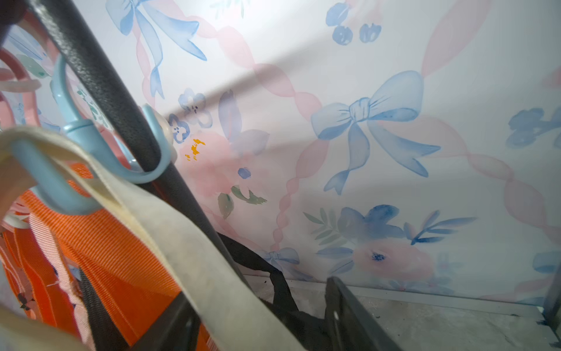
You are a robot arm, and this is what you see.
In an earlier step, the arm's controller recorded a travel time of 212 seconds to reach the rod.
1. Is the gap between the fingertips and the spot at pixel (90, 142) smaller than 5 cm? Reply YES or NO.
NO
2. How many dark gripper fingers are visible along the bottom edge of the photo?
Two fingers
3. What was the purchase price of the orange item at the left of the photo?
The purchase price of the orange item cannot be determined from the photo.
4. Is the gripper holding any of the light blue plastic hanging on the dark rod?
No, the gripper is not holding the light blue plastic.
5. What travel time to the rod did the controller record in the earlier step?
212 seconds
